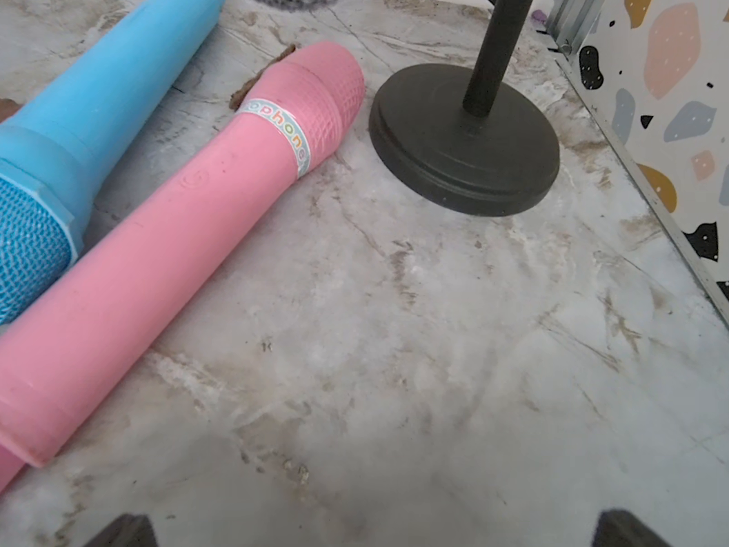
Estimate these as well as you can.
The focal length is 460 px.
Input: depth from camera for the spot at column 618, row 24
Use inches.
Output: About 16 in
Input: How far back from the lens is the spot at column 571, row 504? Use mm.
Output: About 162 mm
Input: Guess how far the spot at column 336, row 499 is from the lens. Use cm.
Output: About 15 cm
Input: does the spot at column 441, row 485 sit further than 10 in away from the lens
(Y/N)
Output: N
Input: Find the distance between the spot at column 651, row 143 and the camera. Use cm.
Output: About 37 cm
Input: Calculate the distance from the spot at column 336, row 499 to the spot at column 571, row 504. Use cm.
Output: About 8 cm
